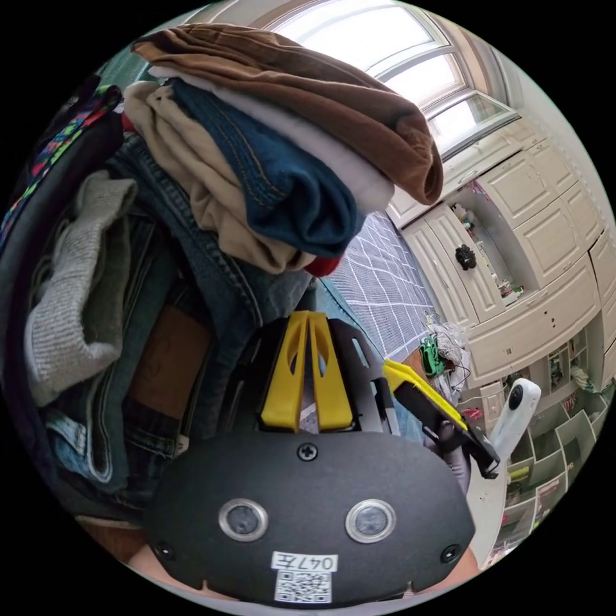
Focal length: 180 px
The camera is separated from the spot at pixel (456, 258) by 160.2 centimeters.
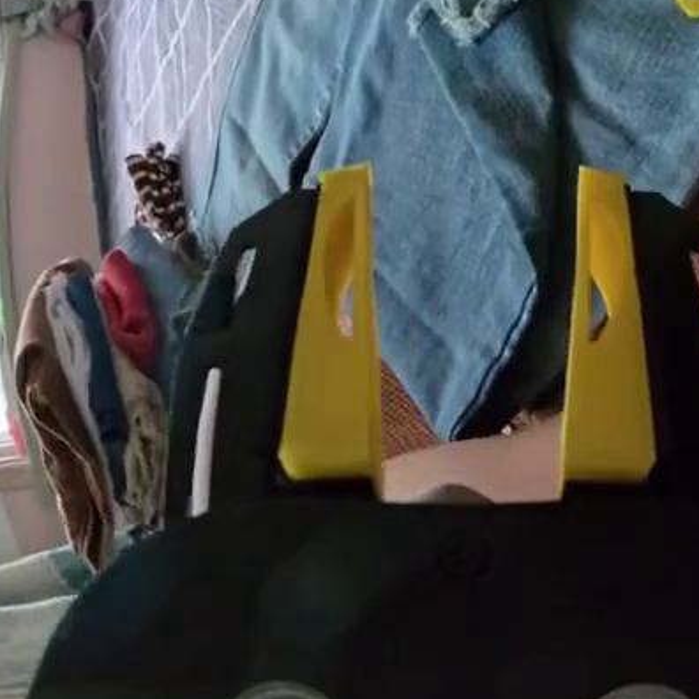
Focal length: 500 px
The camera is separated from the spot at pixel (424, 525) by 6.0 centimeters.
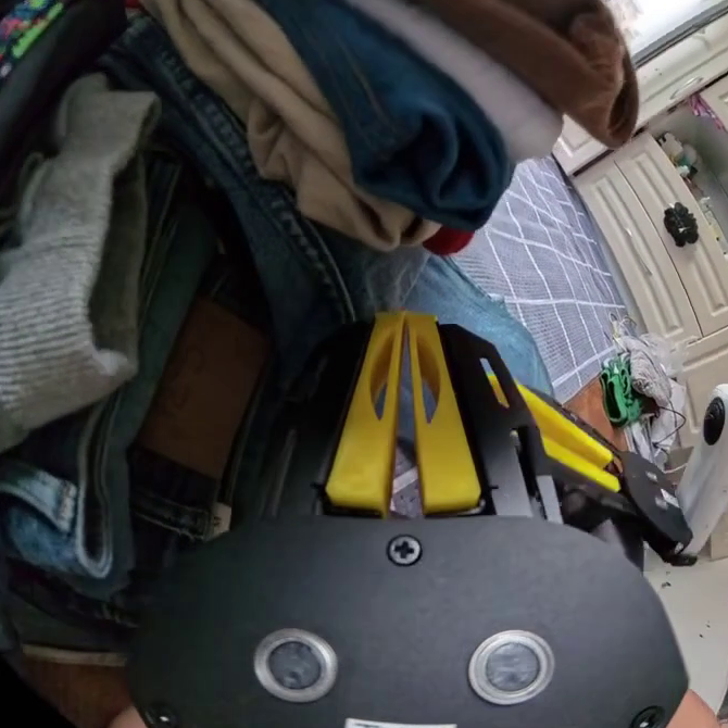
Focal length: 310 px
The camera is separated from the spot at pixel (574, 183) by 167.9 centimeters.
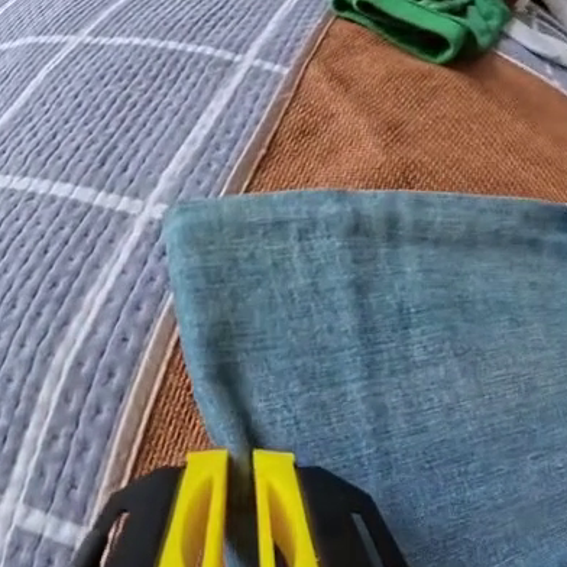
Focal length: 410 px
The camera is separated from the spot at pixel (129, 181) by 38.2 centimeters.
